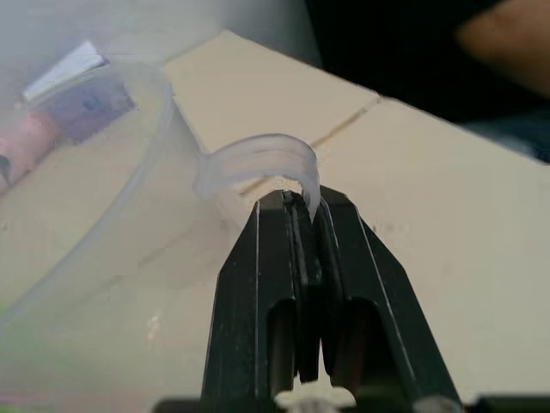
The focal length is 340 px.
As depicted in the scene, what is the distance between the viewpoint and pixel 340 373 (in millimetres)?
65

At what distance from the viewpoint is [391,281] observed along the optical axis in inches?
2.36

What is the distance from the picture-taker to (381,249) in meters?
0.064

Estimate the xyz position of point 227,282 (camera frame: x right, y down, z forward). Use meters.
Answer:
(-0.009, 0.014, 0.061)

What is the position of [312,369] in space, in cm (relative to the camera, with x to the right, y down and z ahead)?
(0.7, 3.3, 6.6)

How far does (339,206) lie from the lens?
0.073m

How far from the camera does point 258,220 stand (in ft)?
0.235

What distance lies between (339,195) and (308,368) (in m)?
0.037

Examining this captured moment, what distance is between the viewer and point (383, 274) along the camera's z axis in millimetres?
61

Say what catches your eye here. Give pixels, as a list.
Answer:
- pouring lip [259, 163]

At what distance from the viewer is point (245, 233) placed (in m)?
0.070

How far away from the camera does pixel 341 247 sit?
0.064 metres

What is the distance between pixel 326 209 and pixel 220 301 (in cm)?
2.9
